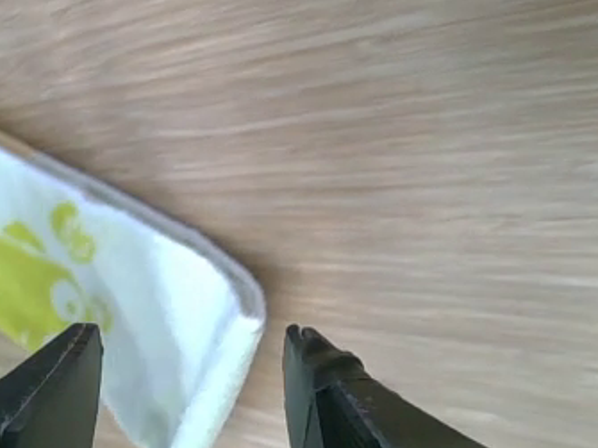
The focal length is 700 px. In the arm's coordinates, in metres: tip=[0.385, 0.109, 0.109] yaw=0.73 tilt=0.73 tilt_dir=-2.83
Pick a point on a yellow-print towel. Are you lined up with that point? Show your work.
Yellow-print towel: pixel (43, 245)
Spot straight below the gripper: (397, 169)
Gap right in the image ≈ -0.163 m
Gap up in the image ≈ -0.091 m
Image right, in the arm's axes = (cos(yaw), sin(yaw)) = (cos(0.73), sin(0.73)) = (0.745, 0.667)
Image up, in the arm's axes = (-sin(yaw), cos(yaw)) = (-0.667, 0.745)
Move = gap right × image right + gap up × image up = -0.163 × (0.745, 0.667) + (-0.091) × (-0.667, 0.745) = (-0.061, -0.177) m
Target = tip + move = (0.385, 0.109) + (-0.061, -0.177) = (0.324, -0.068) m
Length of the move = √((-0.061)² + (-0.177)²) = 0.187 m
Lined up (within 0.02 m)? 0.187 ≥ 0.02, so no
